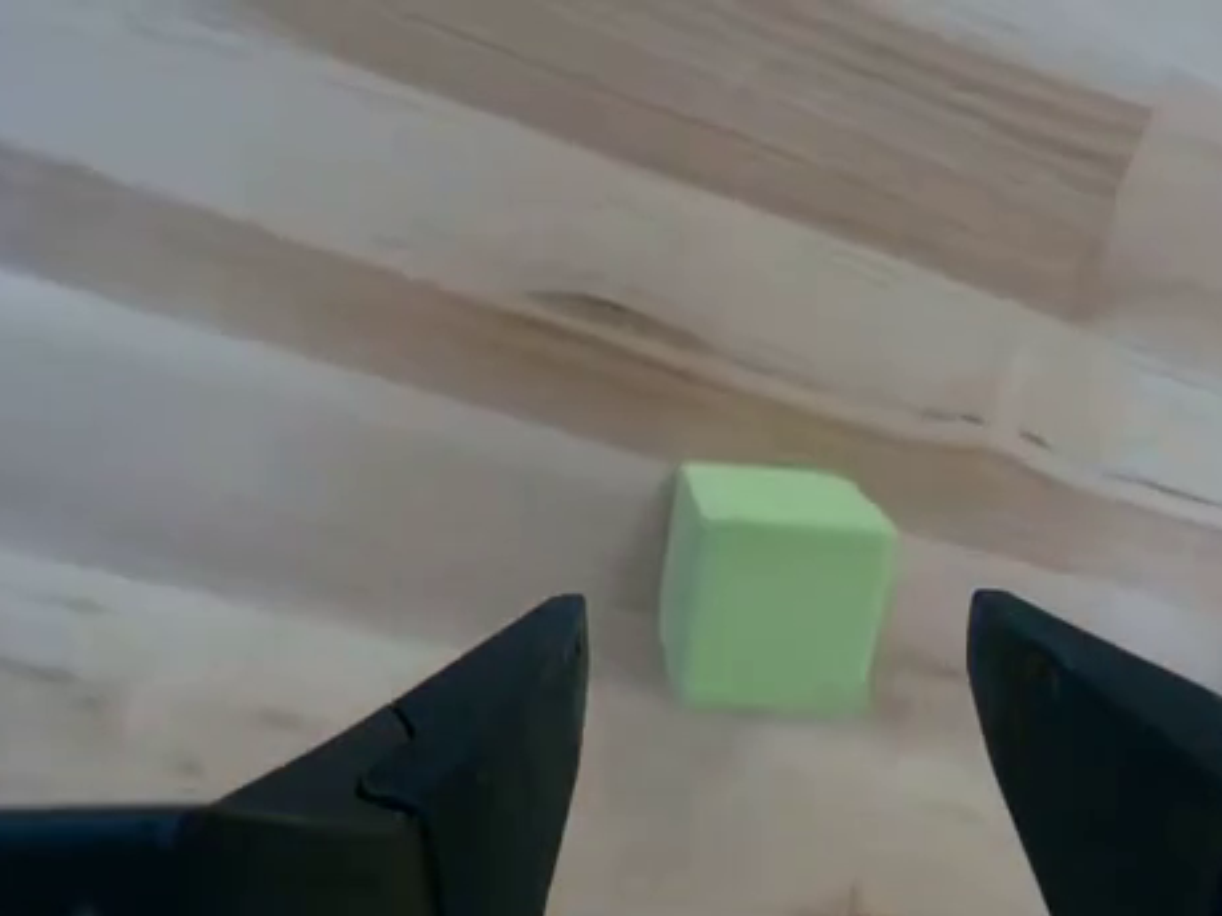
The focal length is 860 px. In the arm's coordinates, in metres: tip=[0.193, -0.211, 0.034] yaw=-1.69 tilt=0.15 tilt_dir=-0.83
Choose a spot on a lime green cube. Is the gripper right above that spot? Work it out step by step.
Lime green cube: at (770, 587)
Spot straight below the gripper: (764, 574)
Gap right in the image ≈ 0.001 m
Gap up in the image ≈ -0.002 m
Image right, in the arm's axes = (cos(yaw), sin(yaw)) = (cos(-1.69), sin(-1.69)) = (-0.119, -0.993)
Image up, in the arm's axes = (-sin(yaw), cos(yaw)) = (0.993, -0.119)
Move = gap right × image right + gap up × image up = 0.001 × (-0.119, -0.993) + (-0.002) × (0.993, -0.119) = (-0.002, -0.001) m
Target = tip + move = (0.193, -0.211) + (-0.002, -0.001) = (0.191, -0.212) m
Distance to move = √((-0.002)² + (-0.001)²) = 0.002 m
Lined up (within 0.02 m)? 0.002 < 0.02, so yes
